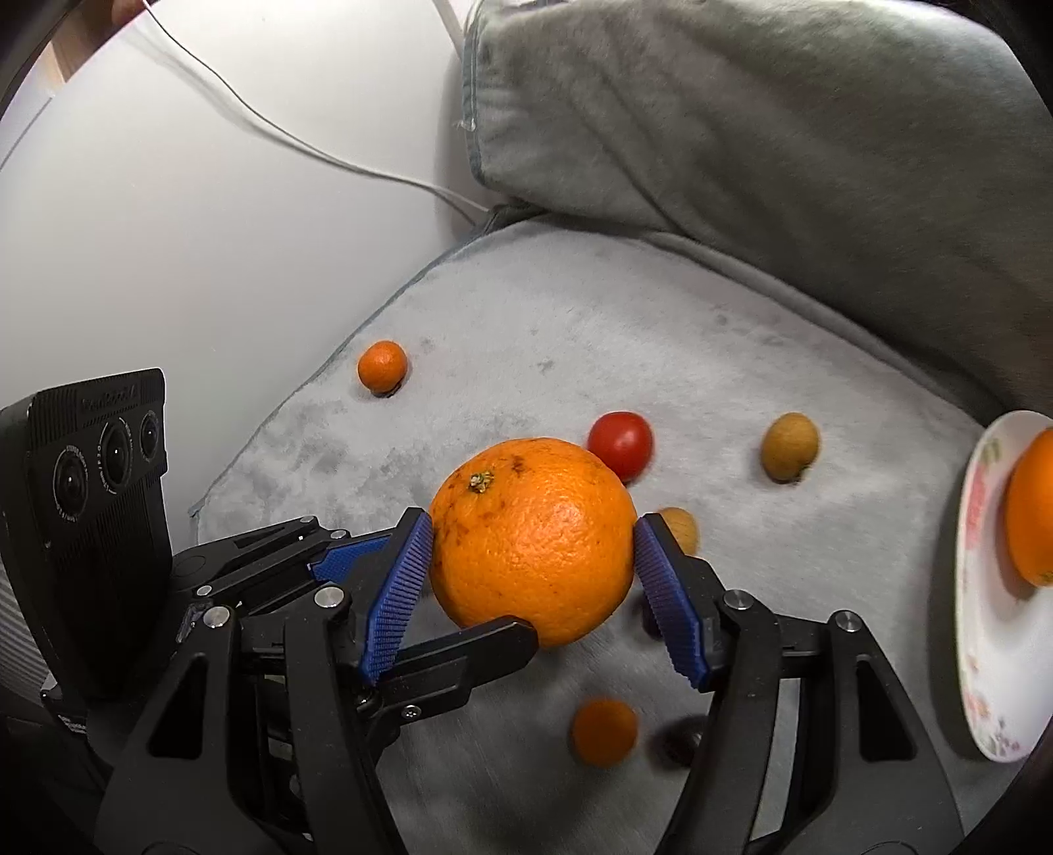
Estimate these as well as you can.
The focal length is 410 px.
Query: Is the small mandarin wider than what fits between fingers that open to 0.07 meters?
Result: No.
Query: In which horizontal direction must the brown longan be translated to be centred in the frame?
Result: Left.
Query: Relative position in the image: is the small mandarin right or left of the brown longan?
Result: Left.
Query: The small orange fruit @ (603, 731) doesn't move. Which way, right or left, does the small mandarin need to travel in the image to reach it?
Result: Right.
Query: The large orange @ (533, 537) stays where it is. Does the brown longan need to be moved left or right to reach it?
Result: Left.
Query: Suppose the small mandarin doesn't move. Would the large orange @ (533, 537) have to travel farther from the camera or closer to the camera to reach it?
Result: Farther.
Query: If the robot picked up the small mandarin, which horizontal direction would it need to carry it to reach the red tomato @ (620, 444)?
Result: Right.
